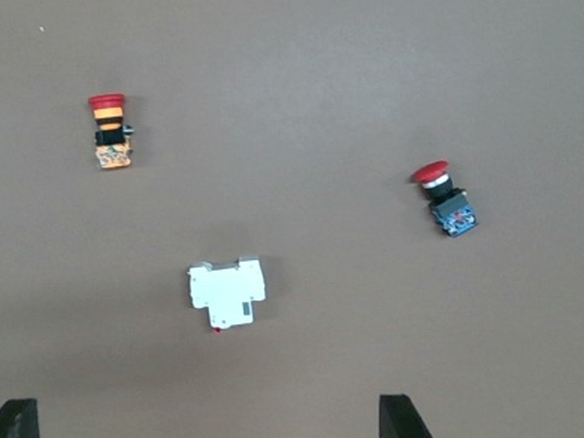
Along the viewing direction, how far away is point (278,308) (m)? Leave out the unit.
0.653
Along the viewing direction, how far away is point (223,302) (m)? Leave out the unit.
0.611
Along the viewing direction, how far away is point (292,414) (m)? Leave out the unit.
0.666
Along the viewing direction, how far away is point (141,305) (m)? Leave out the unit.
0.640
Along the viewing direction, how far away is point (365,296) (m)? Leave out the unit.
0.659
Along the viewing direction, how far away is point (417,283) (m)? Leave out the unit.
0.662
